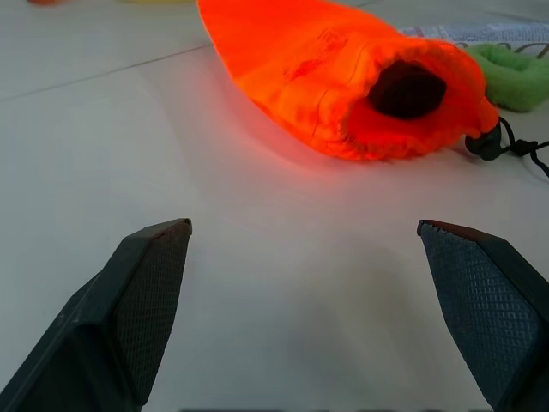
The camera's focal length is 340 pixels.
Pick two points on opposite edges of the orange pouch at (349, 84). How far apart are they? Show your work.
Physical size ≈ 17.7 cm
Endpoints: (207, 32), (480, 133)
Size in pixels = √((480 - 207)² + (133 - 32)²) = 291 px
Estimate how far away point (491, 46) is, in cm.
25.5
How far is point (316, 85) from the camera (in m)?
0.158
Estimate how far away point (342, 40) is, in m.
0.158
